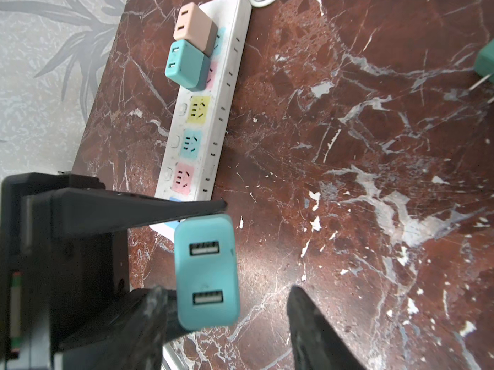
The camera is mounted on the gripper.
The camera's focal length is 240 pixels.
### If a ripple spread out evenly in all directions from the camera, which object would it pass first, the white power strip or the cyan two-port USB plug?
the cyan two-port USB plug

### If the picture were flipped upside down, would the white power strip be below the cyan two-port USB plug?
yes

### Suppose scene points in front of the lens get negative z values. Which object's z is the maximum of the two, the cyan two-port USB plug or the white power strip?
the cyan two-port USB plug

